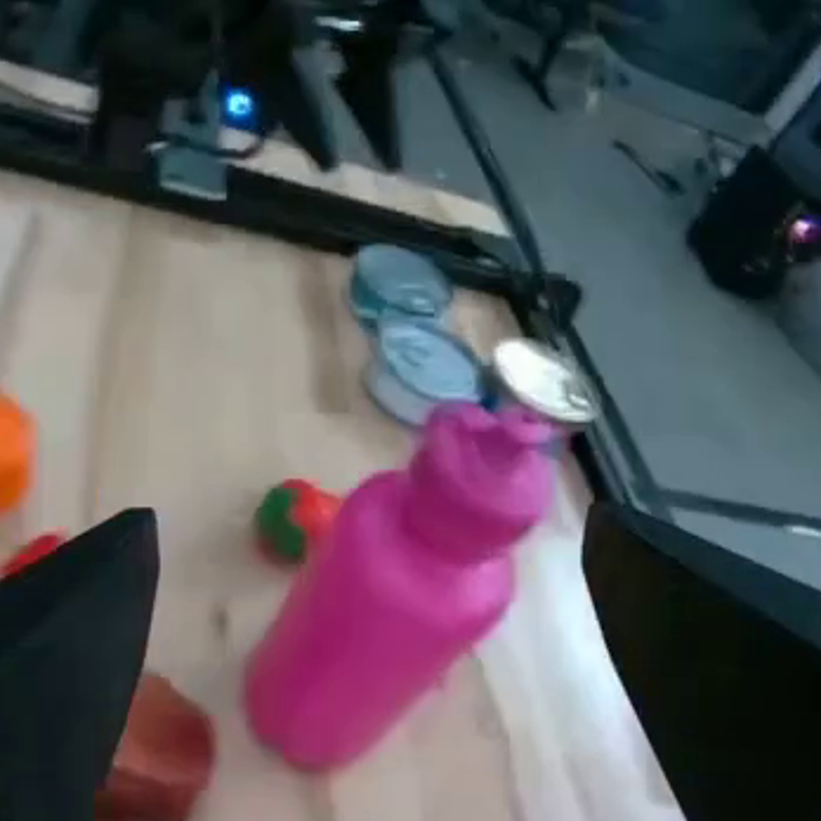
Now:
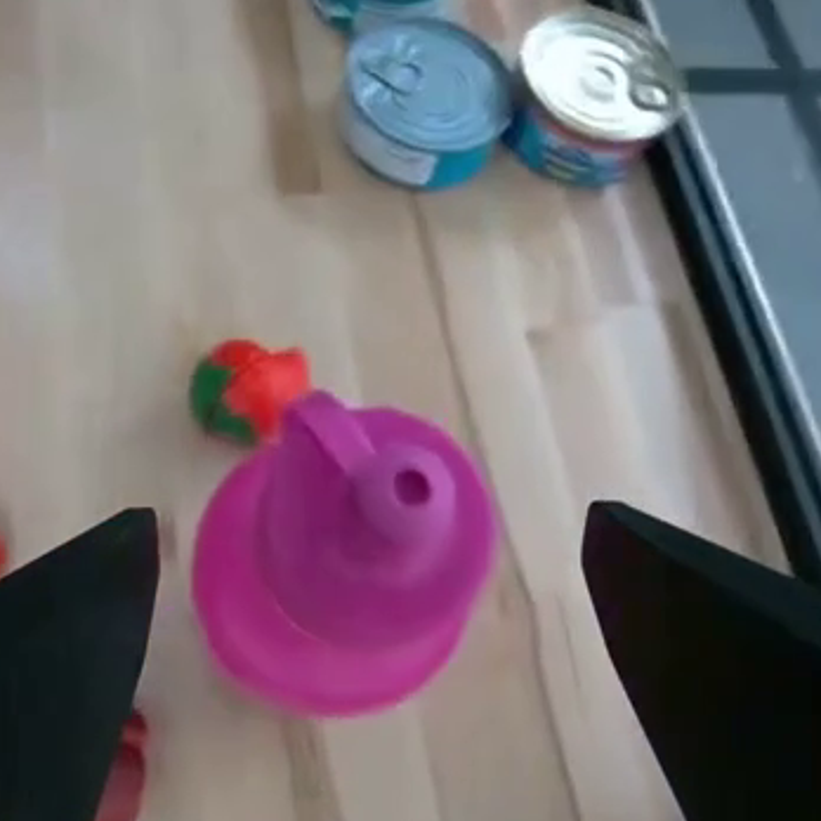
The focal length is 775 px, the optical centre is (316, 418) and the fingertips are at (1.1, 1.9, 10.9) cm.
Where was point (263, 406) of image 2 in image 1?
[317, 525]
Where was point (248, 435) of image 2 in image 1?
[300, 549]
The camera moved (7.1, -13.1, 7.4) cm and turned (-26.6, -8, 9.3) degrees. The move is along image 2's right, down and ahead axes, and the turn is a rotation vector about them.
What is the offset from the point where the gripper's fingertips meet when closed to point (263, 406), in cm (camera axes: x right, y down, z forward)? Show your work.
Match in image 1: (317, 525)
Lens distortion: small
With the camera's turn undone = (317, 525) rotated by (26.6, 8, -9.3) degrees = (418, 144)
Parallax in y = 144 - 406 = -262 px
Pixels from centre = 144 - 418 = -274 px
Depth = (focal length * move down - pixels from centre * move ahead) / parallax = (775 * (-13.1) - (-274) * 7.4) / (-262) = (-10152.5 - (-2027.6)) / (-262) = -8124.9 / (-262) = 31.0 cm
Right of the camera = (x - centre x) * depth / focal length = (263 - 316) * 31.0 / 775 = -2.1 cm
Down from the camera = (y - centre y) * depth / focal length = (406 - 418) * 31.0 / 775 = -0.5 cm
Offset = (right, down, depth) - fingertips = (-2.1, -0.5, 31.0) - (1.1, 1.9, 10.9) = (-3.2, -2.4, 20.1) cm
Between the fingers? no
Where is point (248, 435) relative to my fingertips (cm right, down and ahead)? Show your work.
Match in image 1: (300, 549)
Lens distortion: small
With the camera's turn undone = (300, 549) rotated by (26.6, 8, -9.3) degrees = (403, 173)
Parallax in y = 173 - 435 = -262 px
Pixels from centre = 173 - 418 = -245 px
Depth = (focal length * move down - pixels from centre * move ahead) / parallax = (775 * (-13.1) - (-245) * 7.4) / (-262) = (-10152.5 - (-1813)) / (-262) = -8339.5 / (-262) = 31.8 cm
Right of the camera = (x - centre x) * depth / focal length = (248 - 316) * 31.8 / 775 = -2.8 cm
Down from the camera = (y - centre y) * depth / focal length = (435 - 418) * 31.8 / 775 = 0.7 cm
Offset = (right, down, depth) - fingertips = (-2.8, 0.7, 31.8) - (1.1, 1.9, 10.9) = (-3.9, -1.2, 20.9) cm
Between the fingers? no
